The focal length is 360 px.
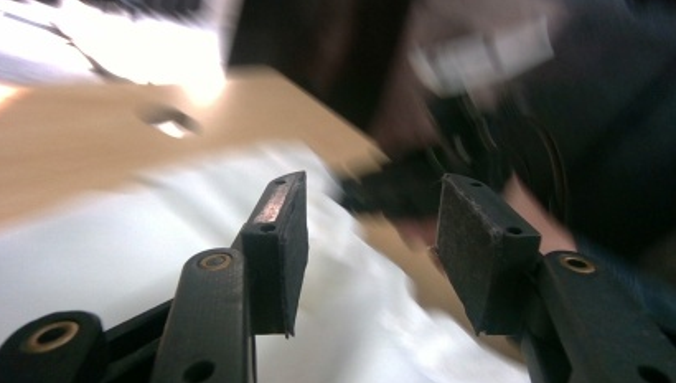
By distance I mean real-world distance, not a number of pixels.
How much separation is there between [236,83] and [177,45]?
1.73 meters

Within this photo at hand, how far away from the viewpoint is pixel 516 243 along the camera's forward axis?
71mm

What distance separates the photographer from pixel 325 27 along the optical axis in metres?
1.40

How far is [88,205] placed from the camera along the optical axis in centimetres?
26.1

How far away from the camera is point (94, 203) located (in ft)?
0.87

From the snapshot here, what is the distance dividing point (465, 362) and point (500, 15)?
106.0cm

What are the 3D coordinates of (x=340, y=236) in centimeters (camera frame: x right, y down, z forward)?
(0.2, 4.3, 34.0)

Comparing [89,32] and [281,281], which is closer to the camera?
[281,281]

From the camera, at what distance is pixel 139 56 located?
5.492 feet

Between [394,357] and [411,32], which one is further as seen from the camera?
[411,32]

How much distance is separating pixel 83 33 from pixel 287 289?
6.792 feet

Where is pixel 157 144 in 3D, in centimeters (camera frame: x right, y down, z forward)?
(-17.3, -4.5, 34.3)

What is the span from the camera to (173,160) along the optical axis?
1.096 ft

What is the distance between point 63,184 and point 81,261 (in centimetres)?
8.1

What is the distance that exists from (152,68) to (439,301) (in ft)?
5.73

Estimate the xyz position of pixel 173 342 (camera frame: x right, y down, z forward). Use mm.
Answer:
(-23, 21, 51)

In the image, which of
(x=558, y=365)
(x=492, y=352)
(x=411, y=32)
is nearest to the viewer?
(x=558, y=365)

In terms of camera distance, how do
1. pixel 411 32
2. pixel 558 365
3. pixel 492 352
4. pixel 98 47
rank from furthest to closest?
pixel 98 47 → pixel 411 32 → pixel 492 352 → pixel 558 365

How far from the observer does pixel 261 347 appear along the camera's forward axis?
225 millimetres

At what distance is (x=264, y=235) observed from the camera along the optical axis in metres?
0.07

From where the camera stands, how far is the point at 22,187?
0.837 ft

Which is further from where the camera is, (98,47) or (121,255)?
(98,47)

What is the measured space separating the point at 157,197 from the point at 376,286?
0.641 feet
